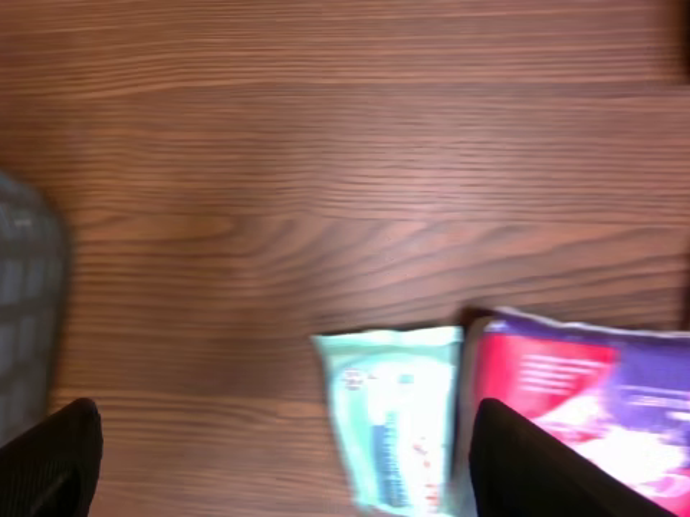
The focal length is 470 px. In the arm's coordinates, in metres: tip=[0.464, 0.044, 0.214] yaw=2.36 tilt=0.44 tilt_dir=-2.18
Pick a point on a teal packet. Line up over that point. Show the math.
Teal packet: at (388, 366)
Spot straight below the gripper: (301, 304)
Gap right in the image ≈ 0.054 m
Gap up in the image ≈ -0.035 m
Image right, in the arm's axes = (cos(yaw), sin(yaw)) = (cos(2.36), sin(2.36)) = (-0.710, 0.704)
Image up, in the arm's axes = (-sin(yaw), cos(yaw)) = (-0.704, -0.710)
Move = gap right × image right + gap up × image up = 0.054 × (-0.710, 0.704) + (-0.035) × (-0.704, -0.710) = (-0.014, 0.063) m
Target = tip + move = (0.464, 0.044) + (-0.014, 0.063) = (0.450, 0.107) m
Distance to move = √((-0.014)² + 0.063²) = 0.065 m
Lined up before the move (within 0.02 m)? 0.065 ≥ 0.02, so no
